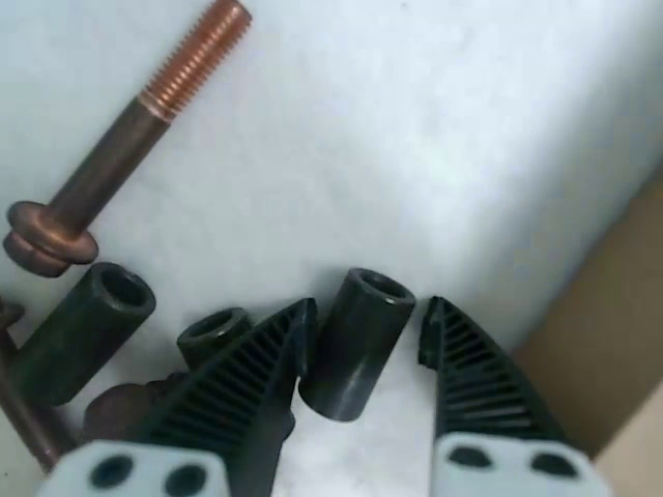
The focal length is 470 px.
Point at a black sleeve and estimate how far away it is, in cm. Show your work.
Position in the image: (356, 341)
Endpoints: (319, 413), (388, 276)
Size in pixels = √((388 - 319)² + (413 - 276)²) = 153 px
Real size ≈ 3.8 cm
Depth = focal length · real size / size in pixels = 470 · 3.8 / 153 = 11.7 cm
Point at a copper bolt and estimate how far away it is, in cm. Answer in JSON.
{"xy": [123, 140], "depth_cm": 10.1}
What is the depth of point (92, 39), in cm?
10.3
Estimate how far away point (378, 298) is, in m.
0.11
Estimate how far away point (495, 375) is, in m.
0.10
